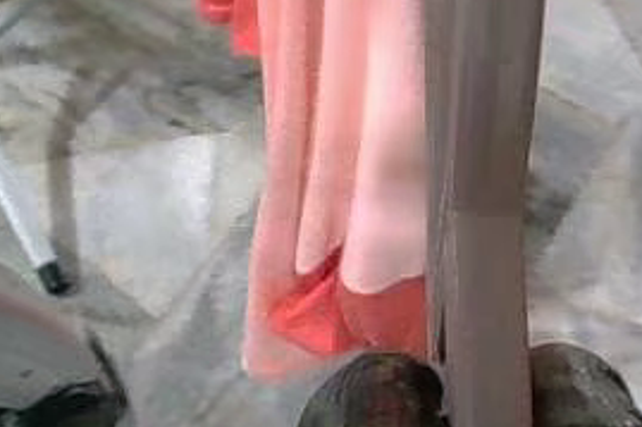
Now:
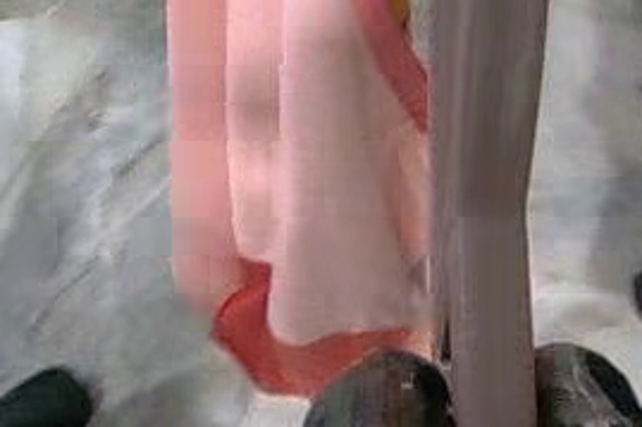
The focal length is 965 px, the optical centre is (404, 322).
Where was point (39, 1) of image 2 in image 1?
[227, 119]
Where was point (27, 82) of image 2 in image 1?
[212, 192]
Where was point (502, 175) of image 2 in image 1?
on the gripper
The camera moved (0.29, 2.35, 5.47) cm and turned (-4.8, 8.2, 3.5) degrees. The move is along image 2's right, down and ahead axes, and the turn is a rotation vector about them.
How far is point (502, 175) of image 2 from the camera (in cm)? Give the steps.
In image 1: it moves with the camera, so can't triangulate
Estimated depth ≈ 7.8 cm
